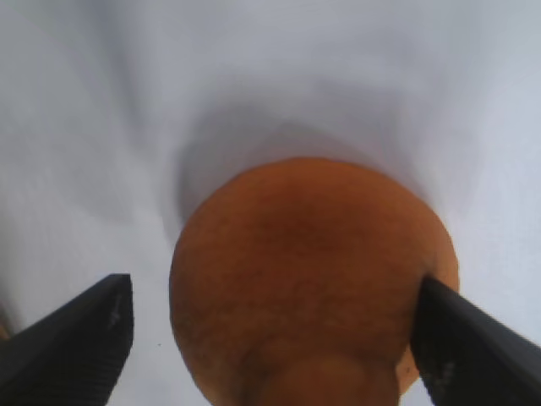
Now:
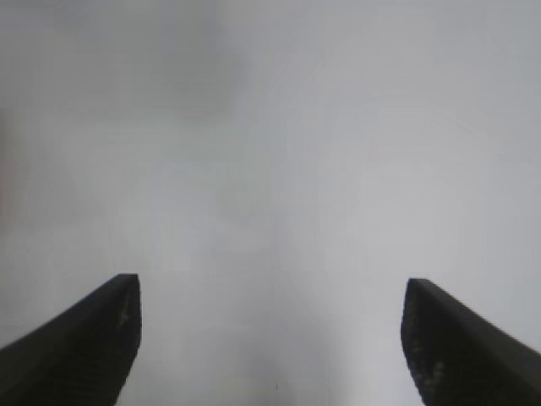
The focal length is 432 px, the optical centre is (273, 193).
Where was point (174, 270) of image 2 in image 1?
out of view
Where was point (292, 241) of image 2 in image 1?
out of view
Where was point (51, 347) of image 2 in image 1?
on the gripper
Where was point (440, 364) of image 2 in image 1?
on the gripper
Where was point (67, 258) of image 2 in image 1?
[133, 393]
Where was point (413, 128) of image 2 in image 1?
out of view
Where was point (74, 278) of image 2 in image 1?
out of view
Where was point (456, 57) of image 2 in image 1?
out of view
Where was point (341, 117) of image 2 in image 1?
out of view
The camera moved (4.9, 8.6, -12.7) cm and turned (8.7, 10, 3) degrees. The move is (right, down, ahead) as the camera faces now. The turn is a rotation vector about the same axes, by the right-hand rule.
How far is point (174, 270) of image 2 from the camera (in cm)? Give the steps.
In image 1: out of view, so can't triangulate
Depth by eye: about 31.2 cm
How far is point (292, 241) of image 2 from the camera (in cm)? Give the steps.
In image 1: out of view, so can't triangulate
Depth by eye: about 31.1 cm
